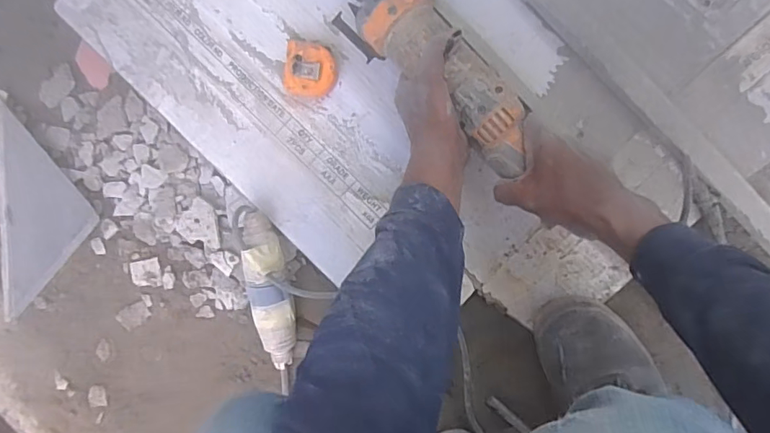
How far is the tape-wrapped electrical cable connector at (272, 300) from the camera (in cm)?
59.2
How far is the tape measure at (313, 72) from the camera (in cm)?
57.3
